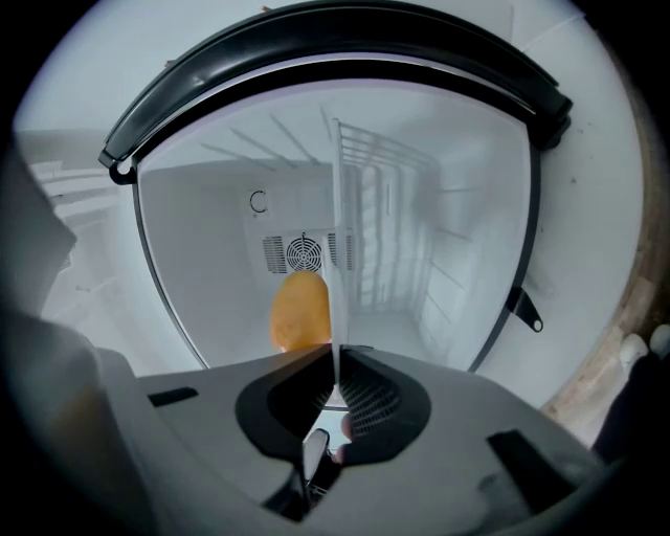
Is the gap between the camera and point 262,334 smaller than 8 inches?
nope

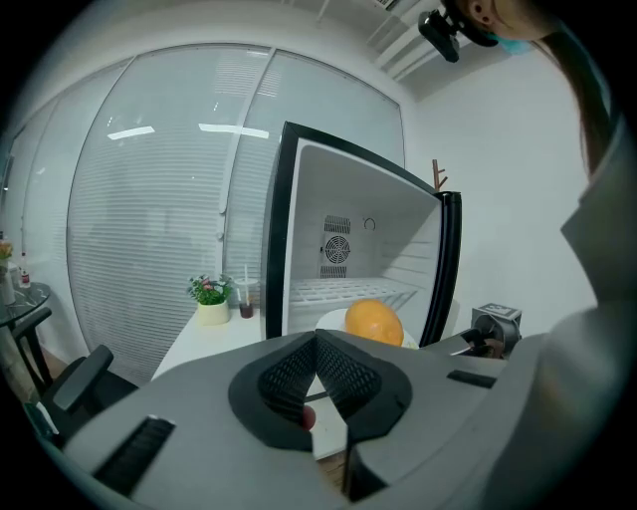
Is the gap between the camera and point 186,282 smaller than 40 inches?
yep

